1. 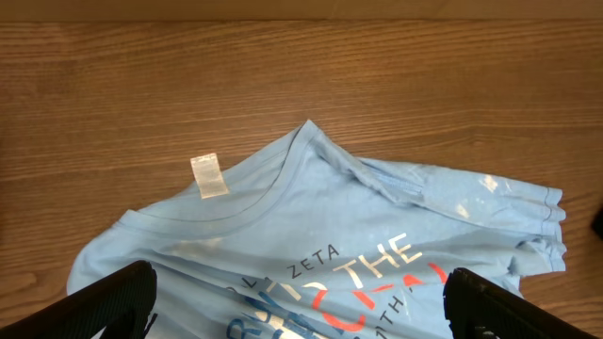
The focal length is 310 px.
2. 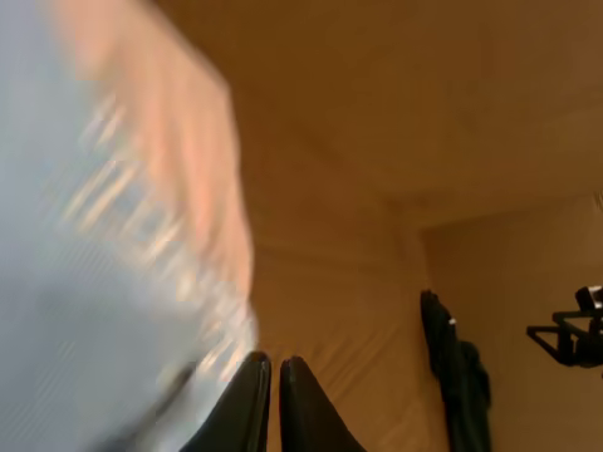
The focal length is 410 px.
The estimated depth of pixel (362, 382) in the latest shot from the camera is 18in.
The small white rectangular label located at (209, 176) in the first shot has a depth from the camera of 12in.
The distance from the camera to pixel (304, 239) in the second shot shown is 16in.
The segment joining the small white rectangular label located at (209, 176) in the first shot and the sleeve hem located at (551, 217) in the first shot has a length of 16in.
